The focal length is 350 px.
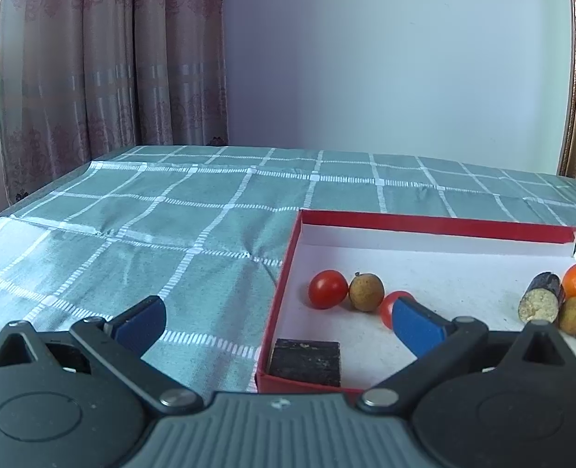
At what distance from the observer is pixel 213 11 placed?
1091 mm

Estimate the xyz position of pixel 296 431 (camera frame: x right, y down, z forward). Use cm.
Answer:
(0.2, 3.5, 5.4)

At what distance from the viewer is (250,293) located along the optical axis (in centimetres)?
26.1

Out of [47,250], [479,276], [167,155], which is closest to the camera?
[479,276]

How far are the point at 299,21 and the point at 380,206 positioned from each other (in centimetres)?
94.8

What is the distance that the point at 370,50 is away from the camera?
100.3cm

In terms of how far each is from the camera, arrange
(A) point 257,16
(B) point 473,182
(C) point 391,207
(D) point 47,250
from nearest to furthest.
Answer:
(D) point 47,250
(C) point 391,207
(B) point 473,182
(A) point 257,16

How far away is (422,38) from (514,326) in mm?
1022

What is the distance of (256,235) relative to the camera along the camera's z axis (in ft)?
1.11

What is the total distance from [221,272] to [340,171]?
0.30 metres

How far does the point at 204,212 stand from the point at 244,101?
1.01m

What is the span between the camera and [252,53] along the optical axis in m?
1.16

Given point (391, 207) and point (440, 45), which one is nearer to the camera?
point (391, 207)

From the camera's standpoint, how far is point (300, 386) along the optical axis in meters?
0.15

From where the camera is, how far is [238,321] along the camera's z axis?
23.2 centimetres

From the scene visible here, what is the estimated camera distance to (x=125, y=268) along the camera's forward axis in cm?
28.1

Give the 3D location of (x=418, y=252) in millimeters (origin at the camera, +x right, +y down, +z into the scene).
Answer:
(122, 18, 309)

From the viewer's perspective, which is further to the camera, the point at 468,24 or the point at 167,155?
the point at 468,24

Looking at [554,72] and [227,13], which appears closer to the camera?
[554,72]

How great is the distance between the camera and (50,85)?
66.6 centimetres

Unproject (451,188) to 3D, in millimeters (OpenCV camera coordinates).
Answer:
(245, -66, 472)

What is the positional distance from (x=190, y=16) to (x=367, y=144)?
782 millimetres

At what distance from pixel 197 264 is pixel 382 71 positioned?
99.9cm
